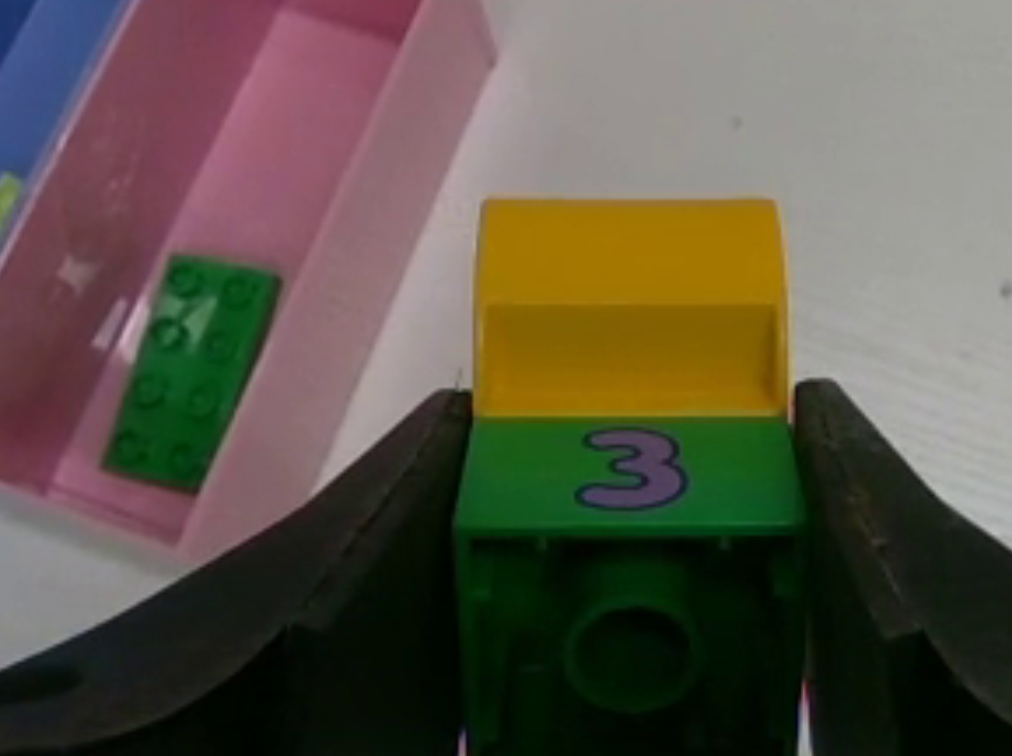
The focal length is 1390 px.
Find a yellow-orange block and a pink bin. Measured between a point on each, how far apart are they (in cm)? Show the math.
Yellow-orange block: pixel (618, 306), depth ≈ 13.9 cm
Pink bin: pixel (299, 61), depth ≈ 42.1 cm
Gap across the image ≈ 12.7 cm
Depth gap = 42.1 - 13.9 = 28.2 cm
Total distance = sqrt(gap across the image^2 + depth gap^2) = sqrt(12.7^2 + 28.2^2) = 30.9 cm
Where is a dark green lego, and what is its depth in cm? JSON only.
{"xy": [632, 551], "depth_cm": 12.2}
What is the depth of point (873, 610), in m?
0.086
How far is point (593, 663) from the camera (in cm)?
12.2
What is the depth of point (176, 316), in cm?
38.6
